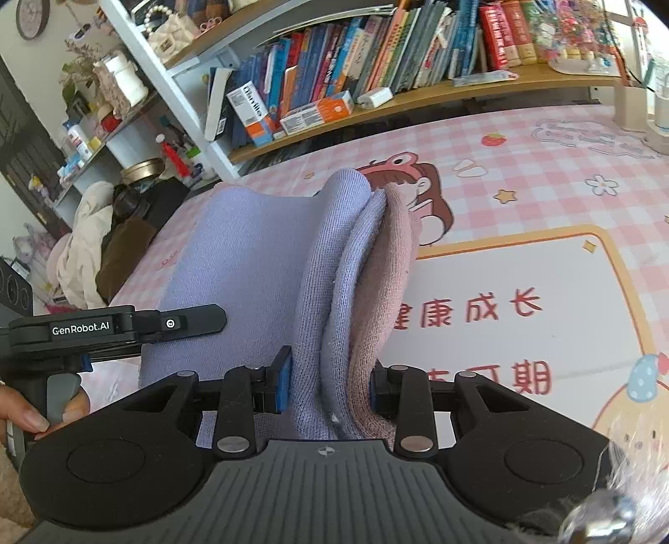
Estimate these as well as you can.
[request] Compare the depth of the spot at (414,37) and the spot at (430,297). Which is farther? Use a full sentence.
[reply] Checking the spot at (414,37) against the spot at (430,297), the farther from the camera turns out to be the spot at (414,37).
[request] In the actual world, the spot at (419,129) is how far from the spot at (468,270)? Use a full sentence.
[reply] The real-world distance between the spot at (419,129) and the spot at (468,270) is approximately 0.325 m.
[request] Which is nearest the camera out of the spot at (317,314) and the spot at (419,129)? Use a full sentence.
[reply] Measured from the camera, the closer of the spot at (317,314) and the spot at (419,129) is the spot at (317,314).
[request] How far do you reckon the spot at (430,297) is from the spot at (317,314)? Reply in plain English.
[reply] Straight-line distance, the spot at (430,297) to the spot at (317,314): 0.150 m.
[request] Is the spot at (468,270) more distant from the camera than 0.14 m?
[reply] Yep
